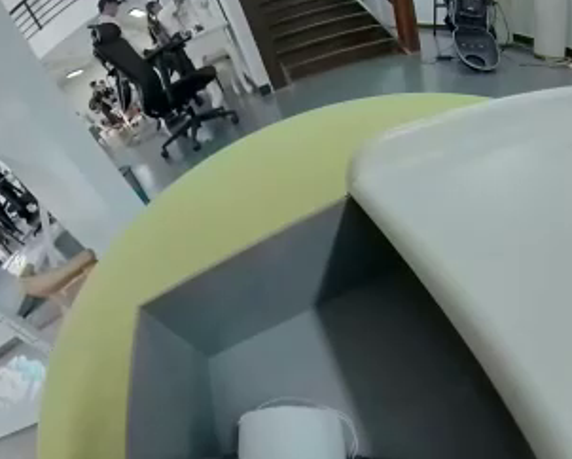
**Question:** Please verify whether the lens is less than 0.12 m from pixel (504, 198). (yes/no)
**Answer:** Yes

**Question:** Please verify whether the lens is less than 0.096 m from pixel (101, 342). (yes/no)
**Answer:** No

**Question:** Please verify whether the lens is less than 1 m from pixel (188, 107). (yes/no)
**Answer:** No

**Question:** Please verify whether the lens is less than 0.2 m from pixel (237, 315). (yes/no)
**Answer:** Yes

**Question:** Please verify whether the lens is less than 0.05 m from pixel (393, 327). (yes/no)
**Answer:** No

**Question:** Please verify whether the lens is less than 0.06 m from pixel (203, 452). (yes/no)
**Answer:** No

